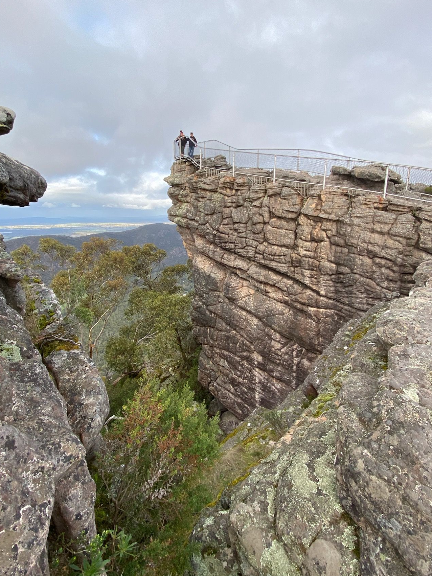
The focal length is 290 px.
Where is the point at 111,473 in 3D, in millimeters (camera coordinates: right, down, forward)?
(-1806, 3167, 5160)

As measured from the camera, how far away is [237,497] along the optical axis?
4793mm

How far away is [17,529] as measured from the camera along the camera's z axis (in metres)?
2.75

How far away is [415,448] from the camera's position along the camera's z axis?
141 inches

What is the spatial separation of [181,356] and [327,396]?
20.5 metres

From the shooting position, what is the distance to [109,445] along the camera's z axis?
552cm

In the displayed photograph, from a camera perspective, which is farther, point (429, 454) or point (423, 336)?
point (423, 336)

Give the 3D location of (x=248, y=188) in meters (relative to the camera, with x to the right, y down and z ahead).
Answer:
(1.94, -6.02, 16.95)

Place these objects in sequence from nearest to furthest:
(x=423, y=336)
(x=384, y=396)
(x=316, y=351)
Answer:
(x=384, y=396) < (x=423, y=336) < (x=316, y=351)

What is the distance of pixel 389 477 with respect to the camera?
3.55 m

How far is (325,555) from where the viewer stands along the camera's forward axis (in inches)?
145

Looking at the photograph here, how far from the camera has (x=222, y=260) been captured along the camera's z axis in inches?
739

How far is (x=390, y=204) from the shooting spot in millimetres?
13046

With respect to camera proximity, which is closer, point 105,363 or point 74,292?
point 74,292

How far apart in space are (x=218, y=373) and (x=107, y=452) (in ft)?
54.2

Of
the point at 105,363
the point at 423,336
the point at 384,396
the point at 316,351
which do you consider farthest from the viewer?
the point at 105,363

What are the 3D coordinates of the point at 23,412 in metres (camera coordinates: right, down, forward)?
(-2.36, 1.50, 3.57)

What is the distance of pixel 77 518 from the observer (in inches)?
148

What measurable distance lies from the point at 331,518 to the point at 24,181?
9.14 m

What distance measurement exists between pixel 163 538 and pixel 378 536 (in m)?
3.48

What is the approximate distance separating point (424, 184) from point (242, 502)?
17.9 m

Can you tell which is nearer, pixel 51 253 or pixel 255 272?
pixel 255 272

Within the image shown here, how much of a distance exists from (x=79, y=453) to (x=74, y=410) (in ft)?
4.45
